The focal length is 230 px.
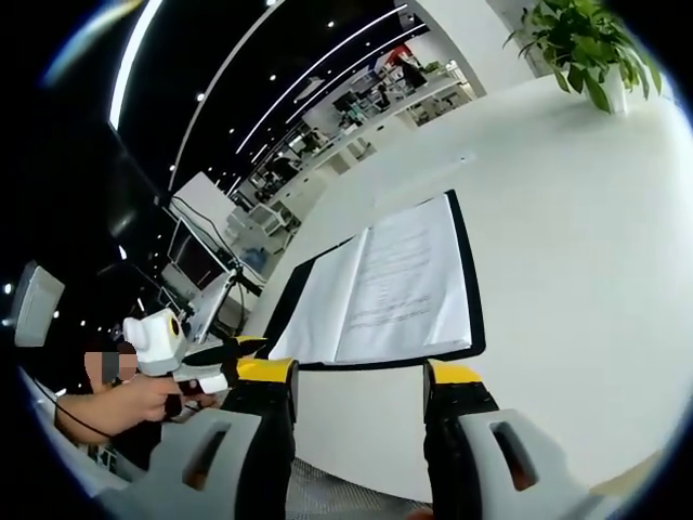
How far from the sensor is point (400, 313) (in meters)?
0.280

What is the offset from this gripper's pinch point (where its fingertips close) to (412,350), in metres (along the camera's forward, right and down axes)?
(0.108, 0.057, 0.032)

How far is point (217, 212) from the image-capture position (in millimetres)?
3912

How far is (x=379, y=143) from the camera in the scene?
2217 millimetres

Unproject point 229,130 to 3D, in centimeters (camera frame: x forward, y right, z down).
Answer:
(362.1, -265.1, -280.5)

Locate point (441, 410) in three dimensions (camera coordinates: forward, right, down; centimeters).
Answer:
(6.4, 3.0, 5.1)

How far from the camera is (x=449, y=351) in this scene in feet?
0.686

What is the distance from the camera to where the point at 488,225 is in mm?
284

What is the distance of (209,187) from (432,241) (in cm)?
509.4

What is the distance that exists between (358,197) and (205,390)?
670 millimetres

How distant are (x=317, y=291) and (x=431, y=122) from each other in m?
0.883

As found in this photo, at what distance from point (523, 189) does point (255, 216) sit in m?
3.593

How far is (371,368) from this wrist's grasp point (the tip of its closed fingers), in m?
0.152

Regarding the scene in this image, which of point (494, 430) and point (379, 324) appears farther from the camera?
point (379, 324)

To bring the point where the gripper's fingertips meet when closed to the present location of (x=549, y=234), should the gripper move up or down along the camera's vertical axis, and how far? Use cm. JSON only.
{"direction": "up", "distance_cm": 9.8}

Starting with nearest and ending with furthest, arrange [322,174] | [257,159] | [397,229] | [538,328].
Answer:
[538,328], [397,229], [322,174], [257,159]

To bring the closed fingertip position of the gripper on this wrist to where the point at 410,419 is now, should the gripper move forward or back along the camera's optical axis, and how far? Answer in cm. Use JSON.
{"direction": "forward", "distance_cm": 5.9}

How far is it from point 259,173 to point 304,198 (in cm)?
292.7

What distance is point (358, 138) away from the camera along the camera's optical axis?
7.330 feet

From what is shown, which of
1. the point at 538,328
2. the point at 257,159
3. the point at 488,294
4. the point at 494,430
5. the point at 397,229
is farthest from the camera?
the point at 257,159

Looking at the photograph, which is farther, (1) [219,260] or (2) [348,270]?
(1) [219,260]

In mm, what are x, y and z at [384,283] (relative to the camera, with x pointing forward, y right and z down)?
(340, 43, 27)

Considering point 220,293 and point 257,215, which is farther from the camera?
point 257,215

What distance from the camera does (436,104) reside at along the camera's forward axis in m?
3.340

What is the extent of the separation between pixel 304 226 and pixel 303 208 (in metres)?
2.136

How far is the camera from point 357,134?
2286 millimetres

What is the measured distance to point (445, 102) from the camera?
10.523 feet
